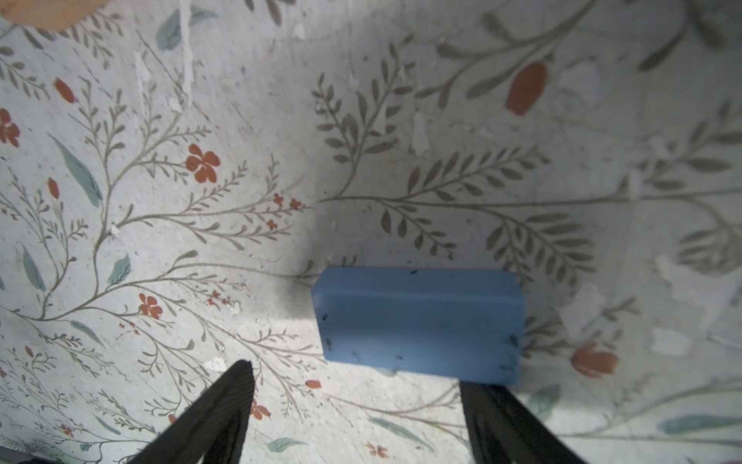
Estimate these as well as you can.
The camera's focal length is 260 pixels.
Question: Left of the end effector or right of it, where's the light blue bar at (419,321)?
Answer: Easy: right.

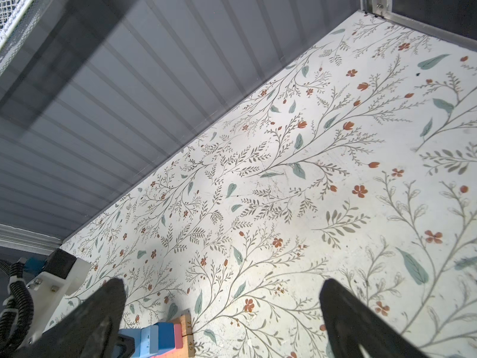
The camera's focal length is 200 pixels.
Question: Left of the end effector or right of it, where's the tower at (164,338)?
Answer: Easy: left.

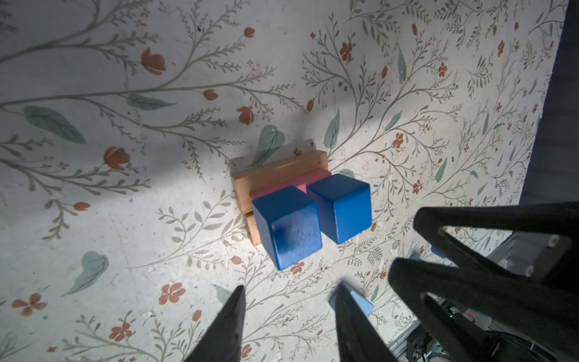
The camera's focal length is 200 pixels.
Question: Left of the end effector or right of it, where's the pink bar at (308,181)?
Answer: Easy: right.

